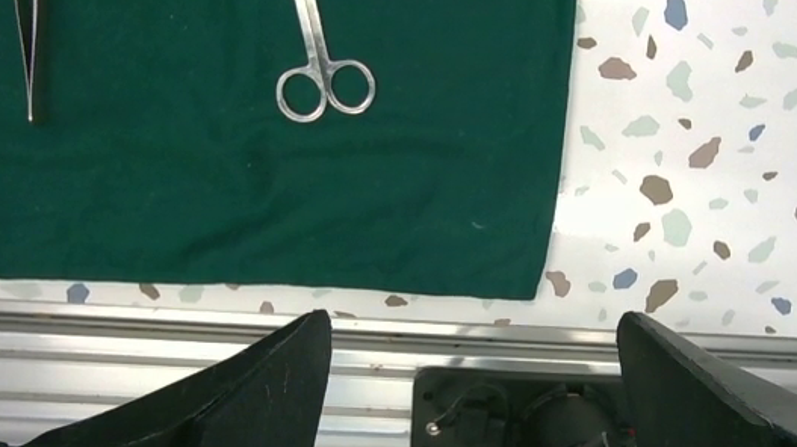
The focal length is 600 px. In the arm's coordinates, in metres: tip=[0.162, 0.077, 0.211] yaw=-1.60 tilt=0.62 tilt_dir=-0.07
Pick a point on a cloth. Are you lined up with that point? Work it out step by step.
Cloth: at (162, 169)
Spot straight below the gripper: (467, 199)
Gap right in the image: about -0.171 m
Gap up in the image: about 0.018 m
Image right, in the arm's axes = (cos(yaw), sin(yaw)) = (cos(-1.60), sin(-1.60)) = (-0.029, -1.000)
Image up, in the arm's axes = (-sin(yaw), cos(yaw)) = (1.000, -0.029)
Move = gap right * image right + gap up * image up = -0.171 * (-0.029, -1.000) + 0.018 * (1.000, -0.029) = (0.023, 0.170) m
Goal = tip + move = (0.162, 0.077) + (0.023, 0.170) = (0.185, 0.247) m
Length of the move = sqrt(0.023^2 + 0.170^2) = 0.172 m
Lined up (within 0.02 m)? 0.172 >= 0.02, so no
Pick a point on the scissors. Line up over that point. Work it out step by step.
Scissors: at (321, 68)
Spot straight below the gripper: (467, 199)
Gap right in the image: about -0.078 m
Gap up in the image: about 0.073 m
Image right, in the arm's axes = (cos(yaw), sin(yaw)) = (cos(-1.60), sin(-1.60)) = (-0.029, -1.000)
Image up, in the arm's axes = (-sin(yaw), cos(yaw)) = (1.000, -0.029)
Move = gap right * image right + gap up * image up = -0.078 * (-0.029, -1.000) + 0.073 * (1.000, -0.029) = (0.075, 0.076) m
Goal = tip + move = (0.162, 0.077) + (0.075, 0.076) = (0.237, 0.153) m
Length of the move = sqrt(0.075^2 + 0.076^2) = 0.107 m
Already lined up (within 0.02 m)? 0.107 >= 0.02, so no
